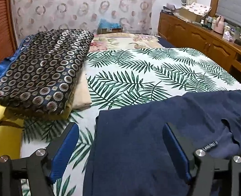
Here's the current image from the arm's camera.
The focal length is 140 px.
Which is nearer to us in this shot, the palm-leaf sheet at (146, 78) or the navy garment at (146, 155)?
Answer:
navy garment
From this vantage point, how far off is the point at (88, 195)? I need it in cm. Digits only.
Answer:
14.1
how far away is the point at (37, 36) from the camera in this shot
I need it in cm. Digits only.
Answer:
30.4
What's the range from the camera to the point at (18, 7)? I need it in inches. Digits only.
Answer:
50.4
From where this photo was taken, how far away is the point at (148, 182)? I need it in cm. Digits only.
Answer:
16.0
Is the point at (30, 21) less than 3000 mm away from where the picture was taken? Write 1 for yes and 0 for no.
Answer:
1
